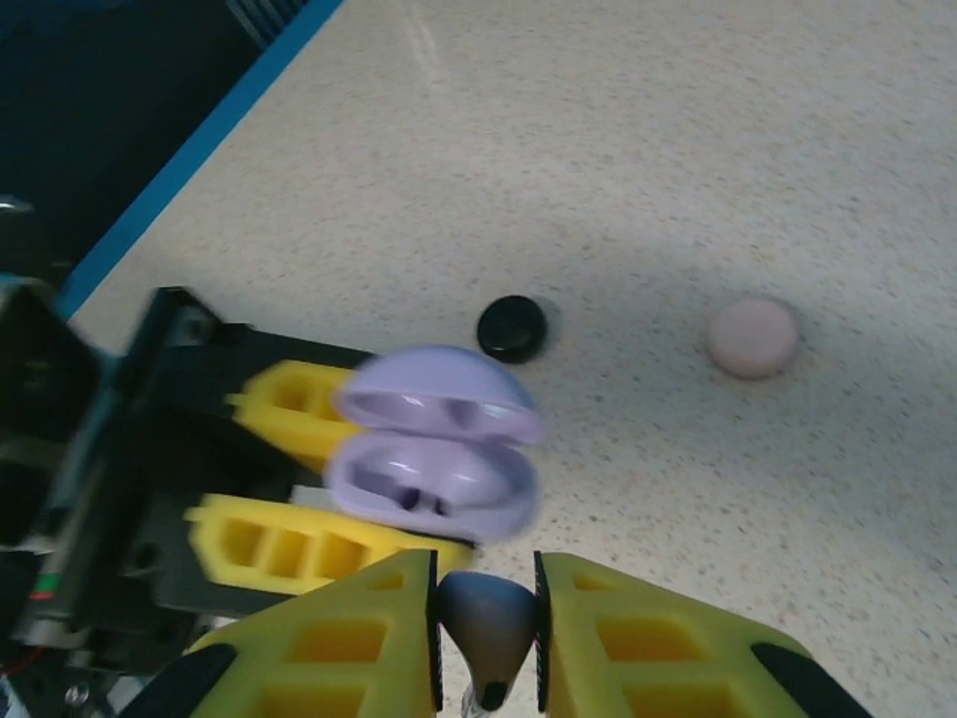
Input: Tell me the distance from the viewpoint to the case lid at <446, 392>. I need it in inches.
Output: Close to 5.0 in.
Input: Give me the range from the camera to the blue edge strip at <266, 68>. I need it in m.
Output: Around 0.697 m.
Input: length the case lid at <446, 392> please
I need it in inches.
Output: Best guess, 1.6 in.
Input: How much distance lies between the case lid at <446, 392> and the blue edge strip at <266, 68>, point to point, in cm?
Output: 72.0 cm or so.
